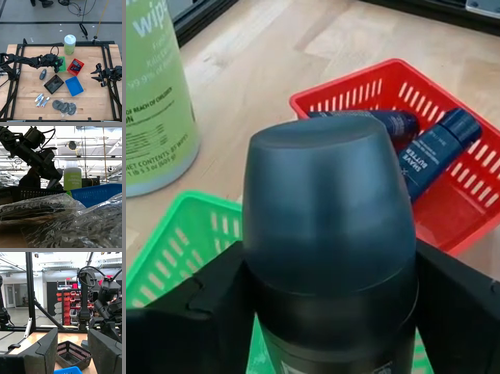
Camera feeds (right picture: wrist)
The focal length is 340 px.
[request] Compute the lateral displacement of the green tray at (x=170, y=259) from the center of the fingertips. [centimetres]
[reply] 8.5 centimetres to the left.
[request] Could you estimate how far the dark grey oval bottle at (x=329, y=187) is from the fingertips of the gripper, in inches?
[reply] 1.7 inches.
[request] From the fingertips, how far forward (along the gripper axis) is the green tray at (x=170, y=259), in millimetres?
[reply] 68 millimetres.
